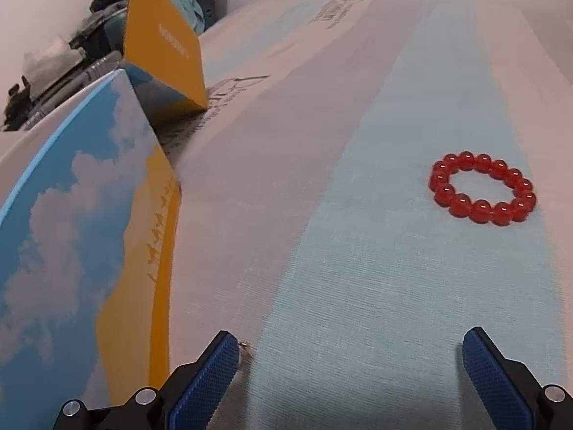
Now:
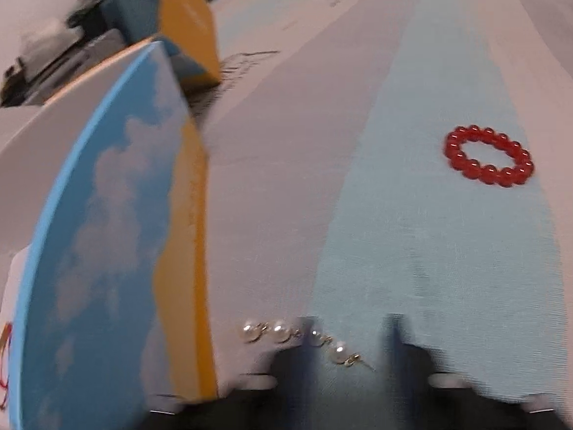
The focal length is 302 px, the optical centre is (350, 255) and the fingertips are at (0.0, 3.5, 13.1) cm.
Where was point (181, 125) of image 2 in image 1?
[146, 157]
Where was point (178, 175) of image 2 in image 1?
[137, 211]
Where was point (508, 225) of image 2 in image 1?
[500, 274]
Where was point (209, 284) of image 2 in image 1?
[169, 330]
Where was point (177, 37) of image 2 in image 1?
[147, 64]
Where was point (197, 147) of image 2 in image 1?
[166, 179]
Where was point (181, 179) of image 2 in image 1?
[142, 215]
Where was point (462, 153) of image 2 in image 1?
[450, 186]
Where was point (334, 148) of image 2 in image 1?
[304, 184]
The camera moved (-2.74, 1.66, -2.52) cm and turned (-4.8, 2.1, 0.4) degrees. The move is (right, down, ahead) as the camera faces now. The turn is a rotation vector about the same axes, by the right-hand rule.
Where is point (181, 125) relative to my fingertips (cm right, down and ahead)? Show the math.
Match in image 1: (146, 157)
Lens distortion: too large to triangulate
Depth ≈ 17.3 cm
Right of the camera ≈ -11.8 cm
Down from the camera ≈ -9.1 cm
From the fingertips = (right, down, depth) − fingertips = (-11.8, -9.1, 17.3) − (0.0, 3.5, 13.1) = (-11.8, -12.6, 4.2) cm
Would closing now pinch that exact spot? no
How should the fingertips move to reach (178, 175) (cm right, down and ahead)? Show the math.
Match in image 1: (137, 211)
Lens distortion: too large to triangulate
Depth ≈ 16.0 cm
Right of the camera ≈ -10.6 cm
Down from the camera ≈ -5.0 cm
From the fingertips = (right, down, depth) − fingertips = (-10.6, -5.0, 16.0) − (0.0, 3.5, 13.1) = (-10.6, -8.5, 2.9) cm
Would closing now pinch that exact spot? no
